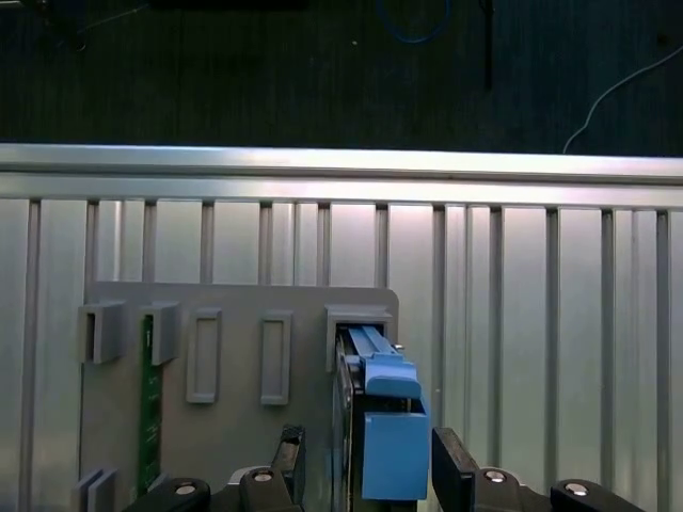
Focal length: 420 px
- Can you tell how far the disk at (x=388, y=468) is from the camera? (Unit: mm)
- roughly 129 mm
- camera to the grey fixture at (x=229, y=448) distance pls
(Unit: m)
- roughly 0.274 m
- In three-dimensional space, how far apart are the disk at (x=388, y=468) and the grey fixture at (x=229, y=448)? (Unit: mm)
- roughly 180 mm
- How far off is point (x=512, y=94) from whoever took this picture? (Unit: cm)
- roughly 114.2 cm
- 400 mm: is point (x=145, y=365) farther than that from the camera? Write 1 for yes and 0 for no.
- 0
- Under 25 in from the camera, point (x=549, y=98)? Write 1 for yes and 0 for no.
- 0
